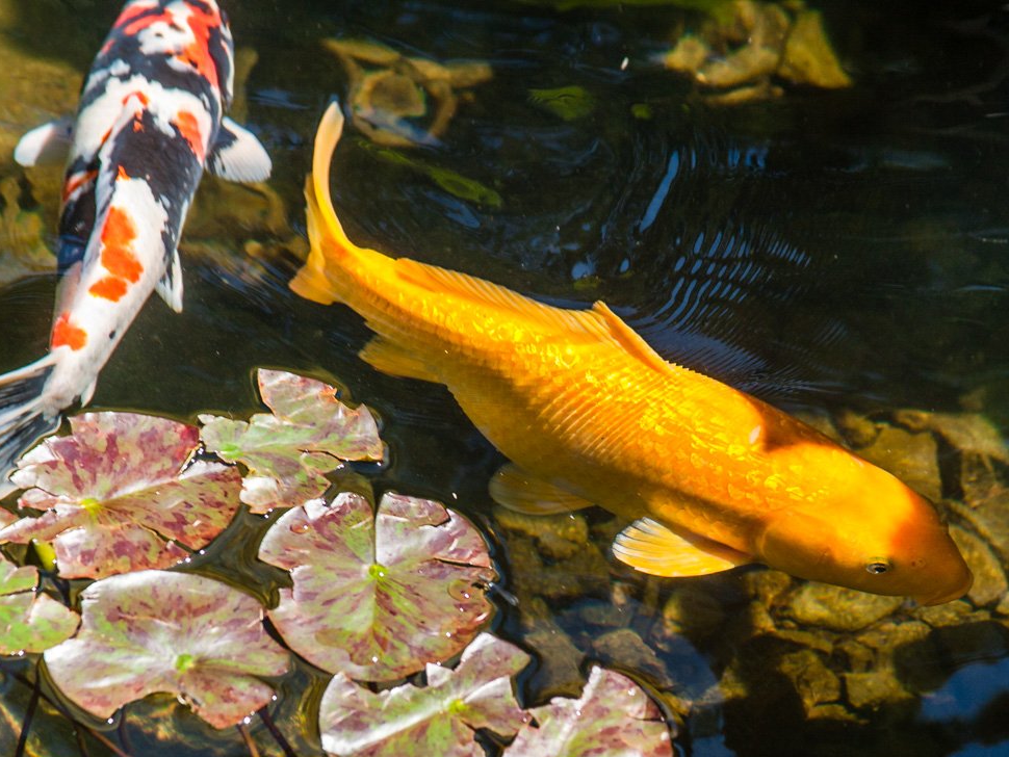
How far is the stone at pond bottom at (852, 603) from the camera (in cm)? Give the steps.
Edge pixels: (792, 591), (896, 609)
True size: about 30.8 cm
Apparent size = sqrt((896 - 792)^2 + (609 - 591)^2) = 106 px
Focal length: about 970 px
Depth = focal length * true size / apparent size = 970 * 30.8 / 106 = 281.8 cm
